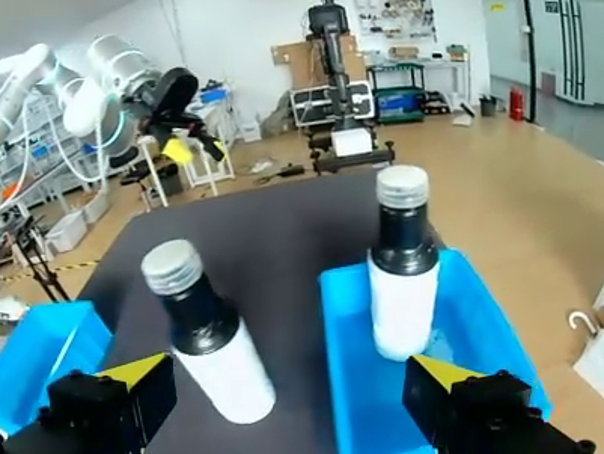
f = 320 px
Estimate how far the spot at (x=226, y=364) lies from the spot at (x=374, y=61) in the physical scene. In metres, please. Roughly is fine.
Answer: 4.36 metres
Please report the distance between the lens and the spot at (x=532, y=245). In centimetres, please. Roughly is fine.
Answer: 150 centimetres
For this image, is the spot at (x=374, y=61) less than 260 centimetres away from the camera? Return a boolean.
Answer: false
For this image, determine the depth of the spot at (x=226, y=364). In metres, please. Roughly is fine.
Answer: 0.23 metres
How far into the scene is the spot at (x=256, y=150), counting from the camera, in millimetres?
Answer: 3625 millimetres
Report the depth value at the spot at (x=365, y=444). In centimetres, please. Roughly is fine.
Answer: 24 centimetres
